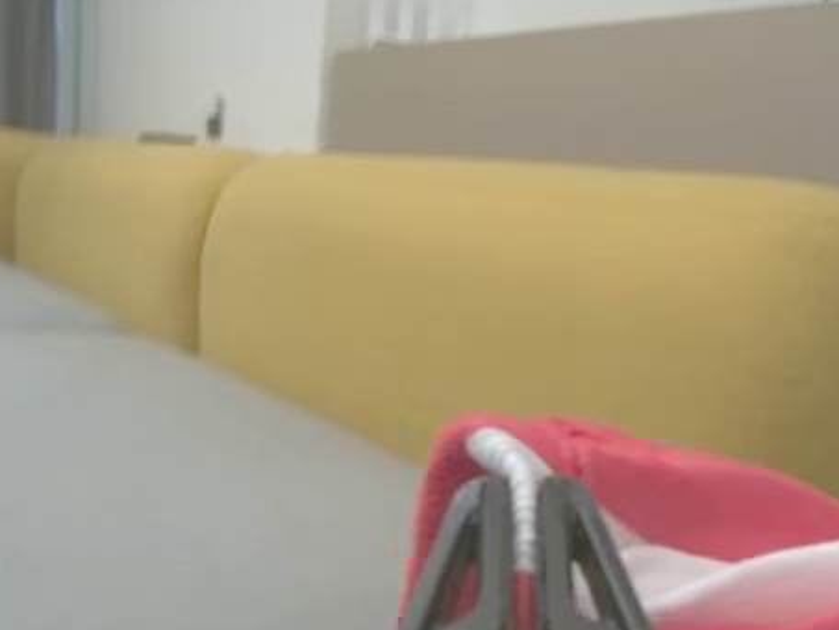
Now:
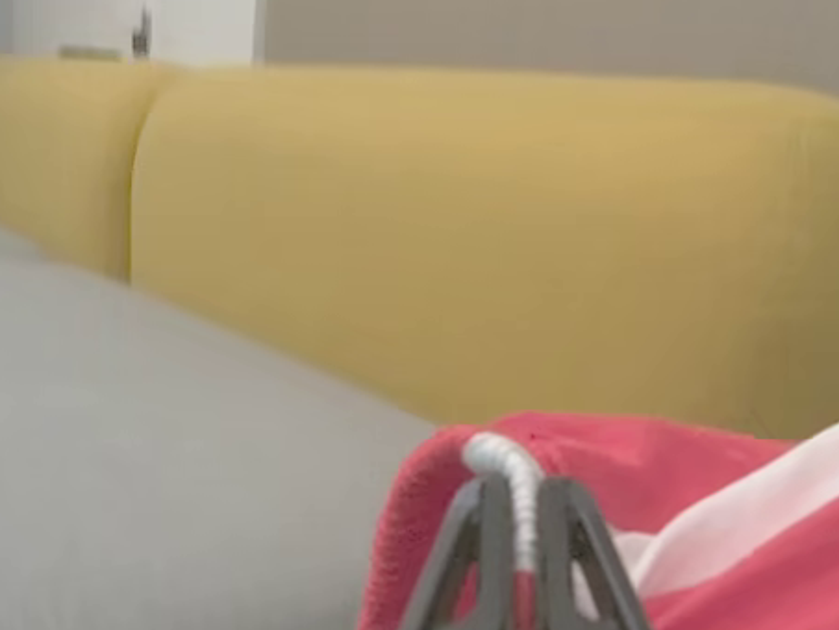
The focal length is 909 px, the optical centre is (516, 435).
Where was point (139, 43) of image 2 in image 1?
[213, 128]
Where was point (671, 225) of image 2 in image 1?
[690, 316]
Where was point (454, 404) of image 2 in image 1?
hidden
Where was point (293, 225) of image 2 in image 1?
[348, 305]
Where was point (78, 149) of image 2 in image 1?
[155, 229]
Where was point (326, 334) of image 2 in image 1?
[376, 407]
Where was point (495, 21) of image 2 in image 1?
[540, 112]
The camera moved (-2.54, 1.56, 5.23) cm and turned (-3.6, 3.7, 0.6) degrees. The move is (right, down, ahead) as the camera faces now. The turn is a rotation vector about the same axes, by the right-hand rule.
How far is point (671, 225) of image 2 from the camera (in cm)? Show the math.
Match in image 1: (690, 316)
Lens distortion: small
With the camera's turn undone = (690, 316) rotated by (3.6, -3.7, -0.6) degrees = (630, 257)
Shift in x = 630 - 671 = -41 px
Pixels from centre = 630 - 516 = 114 px
Depth = (focal length * move right - pixels from centre * move ahead) / shift = (909 * (-2.54) - 114 * 5.23) / (-41) = (-2308.86 - 596.22) / (-41) = -2905.08 / (-41) = 70.9 cm
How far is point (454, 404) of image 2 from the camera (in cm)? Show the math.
Match in image 1: hidden, so can't triangulate
Estimated depth ~ 87.8 cm
